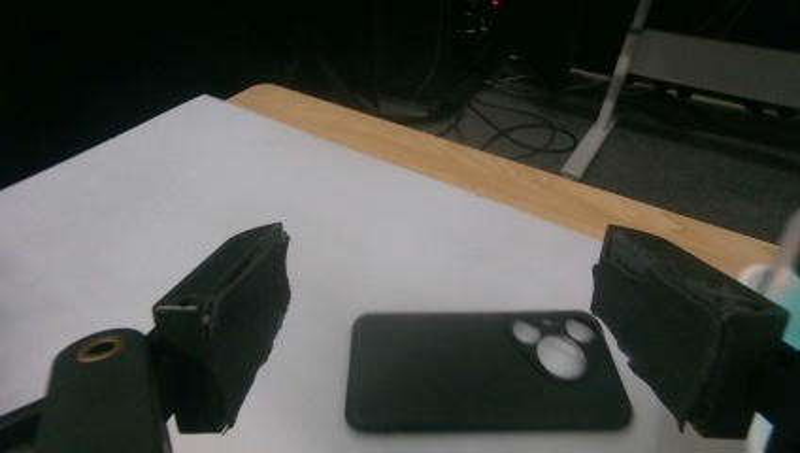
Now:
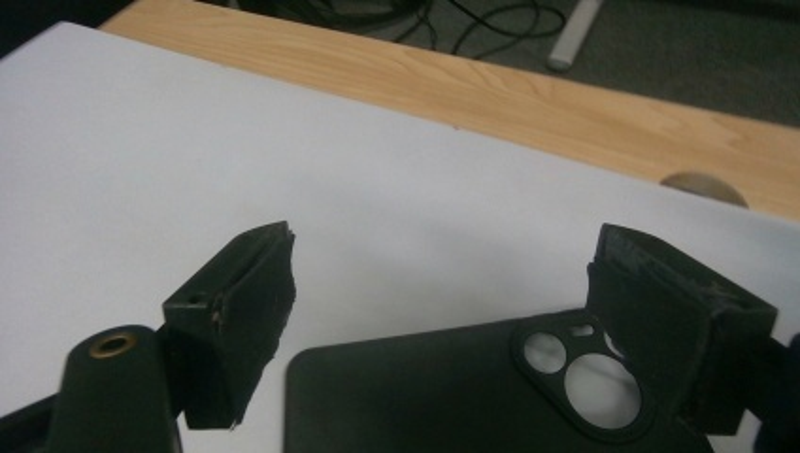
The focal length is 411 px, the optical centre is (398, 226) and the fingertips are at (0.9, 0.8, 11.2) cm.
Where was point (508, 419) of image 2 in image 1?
[499, 366]
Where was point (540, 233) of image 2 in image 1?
[532, 266]
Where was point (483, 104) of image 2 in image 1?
[500, 185]
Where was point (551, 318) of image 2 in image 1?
[532, 312]
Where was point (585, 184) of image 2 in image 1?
[566, 240]
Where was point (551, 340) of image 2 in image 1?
[531, 325]
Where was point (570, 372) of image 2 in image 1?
[541, 345]
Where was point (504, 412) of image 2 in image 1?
[497, 361]
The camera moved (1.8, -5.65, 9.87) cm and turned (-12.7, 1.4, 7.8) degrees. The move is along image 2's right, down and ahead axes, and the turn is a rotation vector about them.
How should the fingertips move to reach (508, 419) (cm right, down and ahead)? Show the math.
Match in image 1: (499, 366)
Lens distortion: small
With the camera's turn undone = (499, 366) rotated by (12.7, -1.4, -7.8) degrees = (495, 256)
Parallax in y = 256 - 419 = -163 px
Pixels from centre = 256 - 226 = 30 px
Depth = (focal length × move down - pixels from centre × move ahead) / parallax = (411 × (-5.65) - 30 × 9.87) / (-163) = (-2322.15 - 296.1) / (-163) = -2618.25 / (-163) = 16.1 cm
Right of the camera = (x - centre x) × depth / focal length = (508 - 398) × 16.1 / 411 = 4.3 cm
Down from the camera = (y - centre y) × depth / focal length = (419 - 226) × 16.1 / 411 = 7.6 cm
Offset = (right, down, depth) - fingertips = (4.3, 7.6, 16.1) - (0.9, 0.8, 11.2) = (3.4, 6.8, 4.9) cm
Between the fingers? no
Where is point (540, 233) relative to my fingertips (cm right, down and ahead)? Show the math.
Match in image 1: (532, 266)
Lens distortion: small
With the camera's turn undone = (532, 266) rotated by (12.7, -1.4, -7.8) degrees = (520, 157)
Parallax in y = 157 - 233 = -76 px
Pixels from centre = 157 - 226 = -69 px
Depth = (focal length × move down - pixels from centre × move ahead) / parallax = (411 × (-5.65) - (-69) × 9.87) / (-76) = (-2322.15 - (-681.03)) / (-76) = -1641.12 / (-76) = 21.6 cm
Right of the camera = (x - centre x) × depth / focal length = (540 - 398) × 21.6 / 411 = 7.5 cm
Down from the camera = (y - centre y) × depth / focal length = (233 - 226) × 21.6 / 411 = 0.4 cm
Offset = (right, down, depth) - fingertips = (7.5, 0.4, 21.6) - (0.9, 0.8, 11.2) = (6.6, -0.4, 10.4) cm
Between the fingers? no
